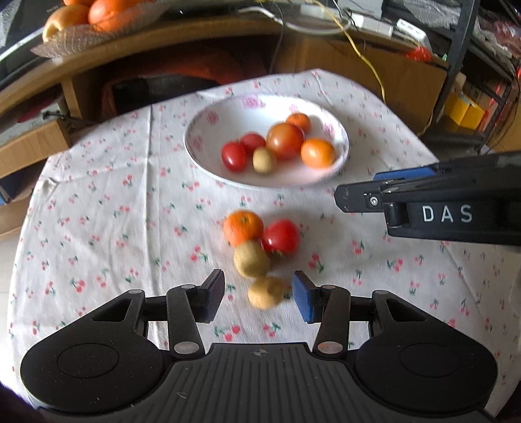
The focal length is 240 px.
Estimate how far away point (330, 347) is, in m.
0.060
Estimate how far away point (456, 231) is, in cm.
6.2
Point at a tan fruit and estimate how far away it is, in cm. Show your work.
Position in the image: (251, 259)
Edge pixels: (247, 240), (255, 278)
Size in pixels = sqrt((255 - 247)^2 + (278 - 240)^2) = 39 px
Real size ≈ 2.9 cm
Depth = focal length * real size / size in pixels = 240 * 2.9 / 39 = 17.8 cm
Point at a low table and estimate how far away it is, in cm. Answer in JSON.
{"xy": [98, 208], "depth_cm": 22.2}
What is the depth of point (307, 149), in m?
0.231
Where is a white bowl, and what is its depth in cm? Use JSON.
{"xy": [208, 130], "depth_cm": 27.6}
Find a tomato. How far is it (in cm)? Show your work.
Position in the image: (281, 237)
Edge pixels: (264, 231), (299, 241)
Size in pixels = sqrt((299 - 264)^2 + (241 - 231)^2) = 36 px
Real size ≈ 2.9 cm
Depth = focal length * real size / size in pixels = 240 * 2.9 / 36 = 19.3 cm
